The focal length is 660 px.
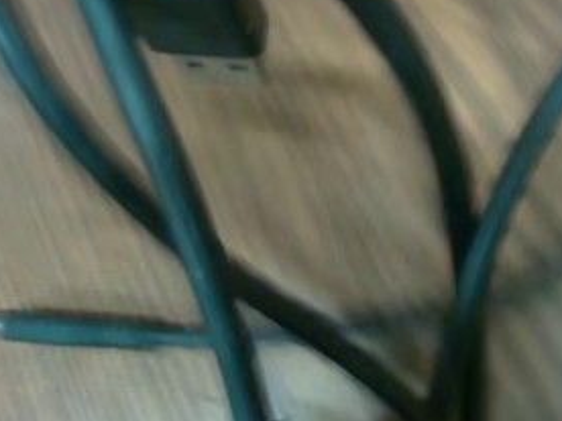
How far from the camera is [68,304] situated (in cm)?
14.6

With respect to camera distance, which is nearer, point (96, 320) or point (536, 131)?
point (536, 131)

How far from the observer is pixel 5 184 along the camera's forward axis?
158 mm

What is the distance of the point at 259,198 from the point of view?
0.136 metres

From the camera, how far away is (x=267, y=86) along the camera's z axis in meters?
0.141

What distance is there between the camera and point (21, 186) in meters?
0.157

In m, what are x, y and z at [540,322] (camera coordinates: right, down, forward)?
(0.046, 0.020, 0.113)

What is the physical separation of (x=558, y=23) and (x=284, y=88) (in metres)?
0.055

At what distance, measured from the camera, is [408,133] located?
128 mm

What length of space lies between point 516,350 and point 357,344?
0.093 ft

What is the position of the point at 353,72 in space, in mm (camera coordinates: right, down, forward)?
(15, -28, 135)

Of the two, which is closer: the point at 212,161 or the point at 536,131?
the point at 536,131

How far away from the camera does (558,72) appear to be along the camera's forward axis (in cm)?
12.1

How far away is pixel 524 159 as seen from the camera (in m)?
0.120

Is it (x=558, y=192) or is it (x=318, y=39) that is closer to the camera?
(x=558, y=192)

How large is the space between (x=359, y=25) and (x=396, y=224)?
0.139ft

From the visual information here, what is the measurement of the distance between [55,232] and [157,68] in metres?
0.044

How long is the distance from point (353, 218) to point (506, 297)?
0.032 meters

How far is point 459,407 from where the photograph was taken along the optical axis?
4.48 inches

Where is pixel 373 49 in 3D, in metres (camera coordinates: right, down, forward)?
(0.019, -0.032, 0.134)

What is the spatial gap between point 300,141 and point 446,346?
0.164ft
